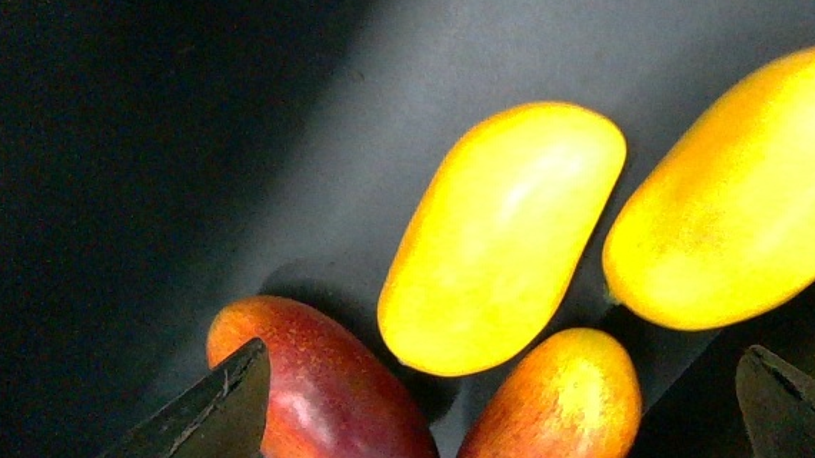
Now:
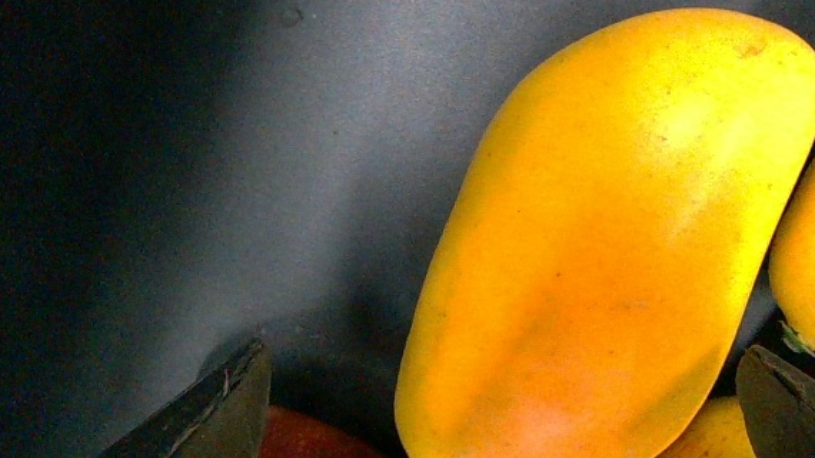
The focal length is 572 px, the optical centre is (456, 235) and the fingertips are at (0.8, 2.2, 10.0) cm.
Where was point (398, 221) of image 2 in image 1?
[399, 203]
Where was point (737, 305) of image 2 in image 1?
[564, 275]
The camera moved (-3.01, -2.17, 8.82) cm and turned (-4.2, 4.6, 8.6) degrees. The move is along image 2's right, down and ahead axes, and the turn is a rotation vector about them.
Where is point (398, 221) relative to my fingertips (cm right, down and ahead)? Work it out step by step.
Match in image 1: (399, 203)
Lens distortion: small
Without the rotation = (399, 203) rotated by (4.2, -4.6, -8.6) degrees = (344, 173)
Parallax in x = 344 − 398 = -54 px
Pixels from centre = 344 − 456 = -112 px
Depth = (focal length × move right − pixels from centre × move ahead) / parallax = (572 × (-3.01) − (-112) × 8.82) / (-54) = (-1721.72 − (-987.84)) / (-54) = -733.88 / (-54) = 13.6 cm
Right of the camera = (x − centre x) × depth / focal length = (398 − 456) × 13.6 / 572 = -1.4 cm
Down from the camera = (y − centre y) × depth / focal length = (221 − 235) × 13.6 / 572 = -0.3 cm
Offset = (right, down, depth) − fingertips = (-1.4, -0.3, 13.6) − (0.8, 2.2, 10.0) = (-2.2, -2.5, 3.6) cm
Between the fingers? no
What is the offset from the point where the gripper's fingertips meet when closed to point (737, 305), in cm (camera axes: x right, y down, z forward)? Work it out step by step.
Match in image 1: (564, 275)
Lens distortion: small
Without the rotation = (564, 275) rotated by (4.2, -4.6, -8.6) degrees = (519, 220)
Parallax in x = 519 − 737 = -218 px
Pixels from centre = 519 − 456 = 63 px
Depth = (focal length × move right − pixels from centre × move ahead) / parallax = (572 × (-3.01) − 63 × 8.82) / (-218) = (-1721.72 − 555.66) / (-218) = -2277.38 / (-218) = 10.4 cm
Right of the camera = (x − centre x) × depth / focal length = (737 − 456) × 10.4 / 572 = 5.1 cm
Down from the camera = (y − centre y) × depth / focal length = (305 − 235) × 10.4 / 572 = 1.3 cm
Offset = (right, down, depth) − fingertips = (5.1, 1.3, 10.4) − (0.8, 2.2, 10.0) = (4.3, -0.9, 0.4) cm
Between the fingers? maybe
